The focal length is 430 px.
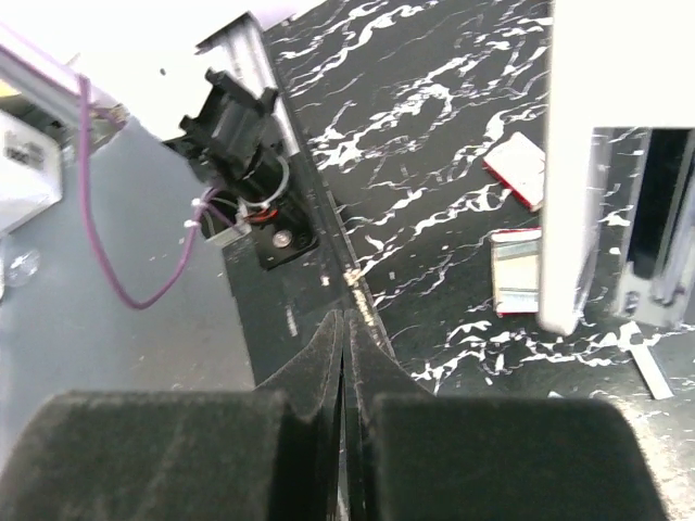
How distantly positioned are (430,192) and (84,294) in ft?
1.51

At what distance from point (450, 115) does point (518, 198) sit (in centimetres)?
12.0

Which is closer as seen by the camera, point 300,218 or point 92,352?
point 300,218

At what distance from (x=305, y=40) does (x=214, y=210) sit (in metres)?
0.26

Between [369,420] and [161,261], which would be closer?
[369,420]

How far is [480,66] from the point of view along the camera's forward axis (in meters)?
0.44

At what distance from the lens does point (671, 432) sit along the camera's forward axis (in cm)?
28.0

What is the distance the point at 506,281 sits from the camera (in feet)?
1.14

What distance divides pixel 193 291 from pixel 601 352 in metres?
0.40

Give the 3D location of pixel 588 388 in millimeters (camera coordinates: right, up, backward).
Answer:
(174, -89, -306)

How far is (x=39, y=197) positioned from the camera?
62.6 centimetres

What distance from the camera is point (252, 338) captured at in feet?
1.41

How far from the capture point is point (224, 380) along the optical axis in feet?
1.39

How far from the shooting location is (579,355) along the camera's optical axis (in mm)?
316

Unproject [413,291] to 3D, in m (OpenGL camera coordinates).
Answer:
(0.058, -0.024, -0.382)

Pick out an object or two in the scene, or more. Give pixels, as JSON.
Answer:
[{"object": "grey magazine", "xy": [655, 216]}]

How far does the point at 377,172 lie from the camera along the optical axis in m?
0.44

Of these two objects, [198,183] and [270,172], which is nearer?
[270,172]
